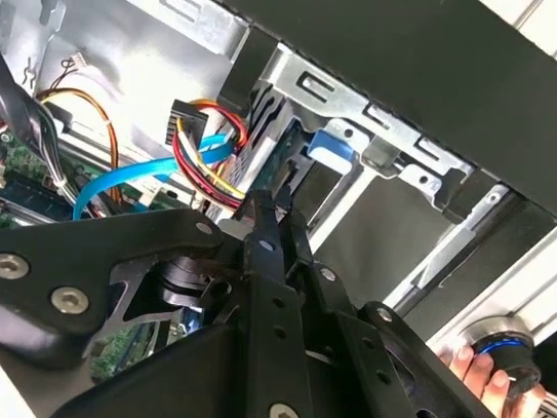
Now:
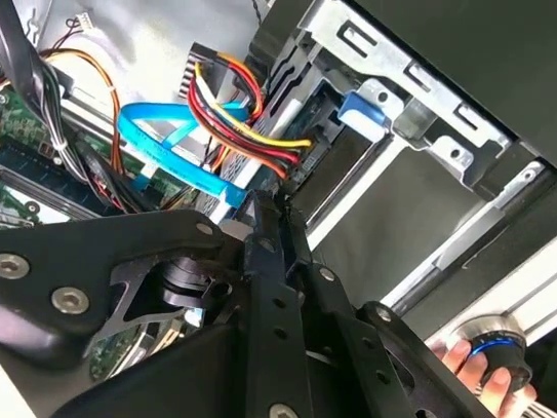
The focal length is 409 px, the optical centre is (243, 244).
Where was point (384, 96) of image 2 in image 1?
[349, 132]
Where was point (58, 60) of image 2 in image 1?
[56, 98]
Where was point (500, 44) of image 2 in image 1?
[448, 84]
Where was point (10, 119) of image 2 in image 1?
[15, 156]
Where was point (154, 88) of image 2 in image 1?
[148, 118]
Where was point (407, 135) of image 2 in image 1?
[378, 163]
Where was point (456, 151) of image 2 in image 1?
[425, 177]
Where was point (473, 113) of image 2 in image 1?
[433, 145]
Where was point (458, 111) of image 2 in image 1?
[418, 144]
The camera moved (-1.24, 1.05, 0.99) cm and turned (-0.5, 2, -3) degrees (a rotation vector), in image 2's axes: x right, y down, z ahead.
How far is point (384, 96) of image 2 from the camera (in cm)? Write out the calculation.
Match in image 1: (349, 132)
Lens distortion: small
Without the rotation = (349, 132) rotated by (0.5, -2, 3) degrees = (340, 134)
Shift in x = 340 − 384 = -44 px
Pixels from centre = 340 − 243 = 97 px
Depth = (focal length × move right − pixels from centre × move ahead) ÷ shift = (409 × (-1.24) − 97 × 0.99) ÷ (-44) = (-507.16 − 96.03) ÷ (-44) = -603.19 ÷ (-44) = 13.7 cm
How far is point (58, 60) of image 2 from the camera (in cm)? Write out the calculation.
Match in image 1: (56, 98)
Lens distortion: small
Without the rotation = (56, 98) rotated by (0.5, -2, 3) degrees = (46, 81)
Shift in y = 81 − 60 = 21 px
Pixels from centre = 81 − 244 = -163 px
Depth = (focal length × move down − pixels from centre × move ahead) ÷ shift = (409 × 1.05 − (-163) × 0.99) ÷ 21 = (429.45 − (-161.37)) ÷ 21 = 590.82 ÷ 21 = 28.1 cm
